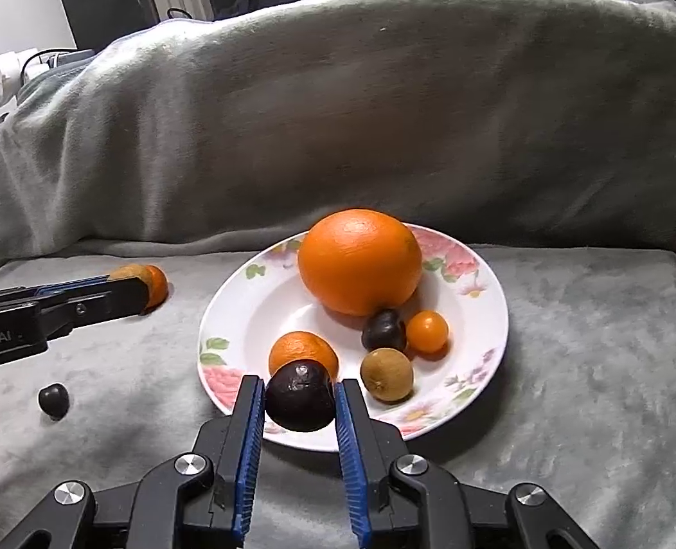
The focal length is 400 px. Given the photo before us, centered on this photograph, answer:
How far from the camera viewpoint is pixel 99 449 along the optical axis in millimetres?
195

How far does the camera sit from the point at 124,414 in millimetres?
216

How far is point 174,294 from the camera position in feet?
1.01

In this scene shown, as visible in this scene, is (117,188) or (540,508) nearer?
(540,508)

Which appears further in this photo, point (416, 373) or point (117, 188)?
point (117, 188)

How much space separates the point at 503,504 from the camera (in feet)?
0.22

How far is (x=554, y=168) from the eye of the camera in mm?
246

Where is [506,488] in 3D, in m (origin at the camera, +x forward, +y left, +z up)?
(0.151, -0.080, -0.096)

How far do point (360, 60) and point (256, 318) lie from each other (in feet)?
0.60

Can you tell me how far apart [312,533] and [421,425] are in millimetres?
69

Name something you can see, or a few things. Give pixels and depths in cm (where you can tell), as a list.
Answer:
- dark purple fruit (299,396): 11.3 cm
- small tangerine (302,351)
- big orange (360,261): 21.6 cm
- small brown-green fruit (387,375): 18.7 cm
- dark plum (383,332): 21.2 cm
- tiny orange tomato (426,332): 20.8 cm

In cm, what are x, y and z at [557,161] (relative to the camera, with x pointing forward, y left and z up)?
(24.2, -15.7, 8.0)

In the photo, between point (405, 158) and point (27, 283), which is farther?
point (27, 283)

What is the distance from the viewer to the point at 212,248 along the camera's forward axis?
357 millimetres

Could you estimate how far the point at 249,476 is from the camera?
7.5cm

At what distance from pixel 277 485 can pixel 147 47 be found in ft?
1.07

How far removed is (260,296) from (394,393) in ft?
0.39

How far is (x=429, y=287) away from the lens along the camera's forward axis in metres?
0.25
